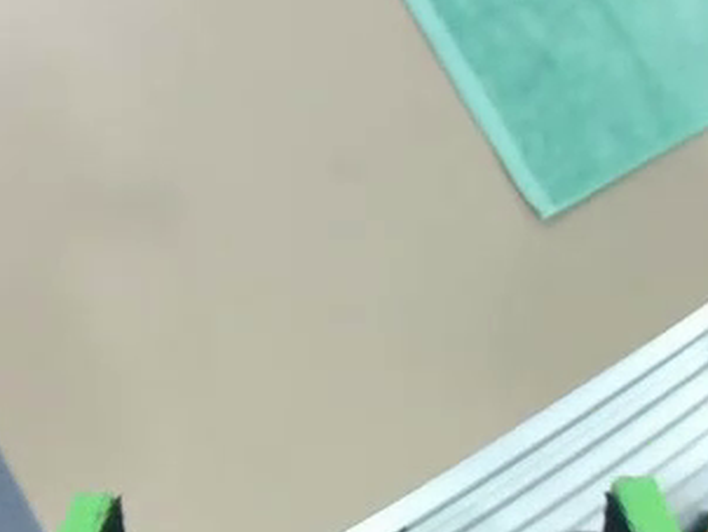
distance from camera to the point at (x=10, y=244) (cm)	61.9
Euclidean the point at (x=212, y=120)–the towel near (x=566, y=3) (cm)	33.4
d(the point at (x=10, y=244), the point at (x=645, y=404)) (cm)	61.9
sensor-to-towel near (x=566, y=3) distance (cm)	72.8
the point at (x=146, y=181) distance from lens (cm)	64.4
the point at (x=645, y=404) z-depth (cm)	82.6
